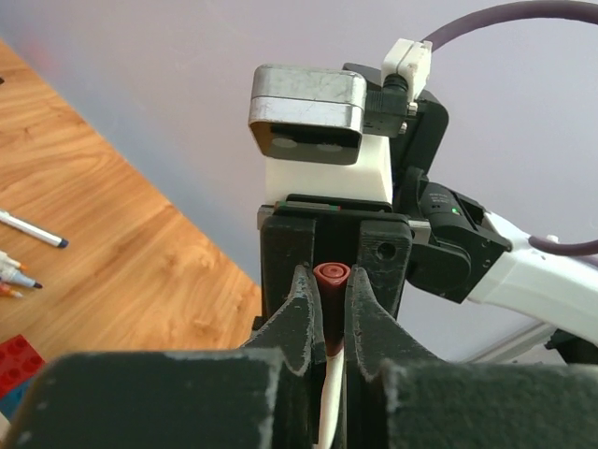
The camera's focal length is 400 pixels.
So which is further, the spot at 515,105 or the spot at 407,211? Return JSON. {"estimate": "spot at 515,105"}
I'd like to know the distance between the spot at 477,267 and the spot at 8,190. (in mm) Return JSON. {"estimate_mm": 458}
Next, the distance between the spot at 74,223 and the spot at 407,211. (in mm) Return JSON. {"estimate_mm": 393}
